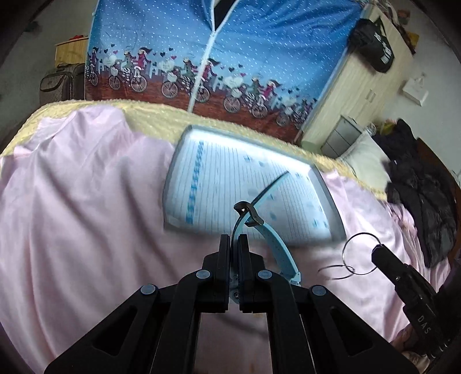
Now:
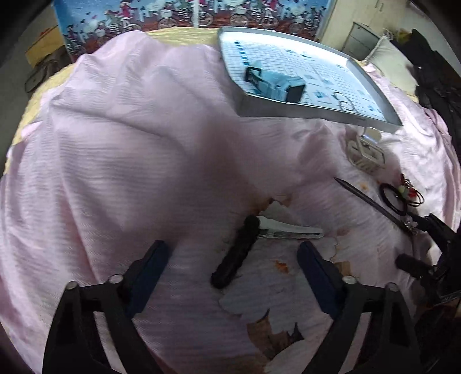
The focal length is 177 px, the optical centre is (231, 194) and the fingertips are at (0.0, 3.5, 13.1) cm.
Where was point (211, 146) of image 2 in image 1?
[129, 258]
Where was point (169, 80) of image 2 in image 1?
[121, 180]
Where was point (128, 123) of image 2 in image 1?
[80, 212]
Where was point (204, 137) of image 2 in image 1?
[126, 248]
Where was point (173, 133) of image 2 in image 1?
[107, 236]
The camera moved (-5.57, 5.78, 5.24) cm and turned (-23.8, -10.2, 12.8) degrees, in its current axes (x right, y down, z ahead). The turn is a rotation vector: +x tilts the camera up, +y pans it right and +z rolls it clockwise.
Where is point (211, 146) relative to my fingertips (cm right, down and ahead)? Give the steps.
In image 1: (129, 258)
Lens distortion: too large to triangulate
Depth by eye ≈ 15.3 cm
Right of the camera = (x - centre x) × depth / focal length = (211 - 231) × 15.3 / 177 = -1.7 cm
Down from the camera = (y - centre y) × depth / focal length = (146 - 194) × 15.3 / 177 = -4.1 cm
Offset = (right, down, depth) - fingertips = (-1.7, -4.1, 15.3) - (0.0, 3.5, 13.1) = (-1.7, -7.6, 2.2) cm
Between the fingers? no
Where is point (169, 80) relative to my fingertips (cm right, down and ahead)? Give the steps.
In image 1: (121, 180)
Lens distortion: too large to triangulate
Depth by eye ≈ 17.8 cm
Right of the camera ≈ -7.7 cm
Down from the camera ≈ -14.2 cm
Offset = (right, down, depth) - fingertips = (-7.7, -14.2, 17.8) - (0.0, 3.5, 13.1) = (-7.7, -17.7, 4.7) cm
Between the fingers? no
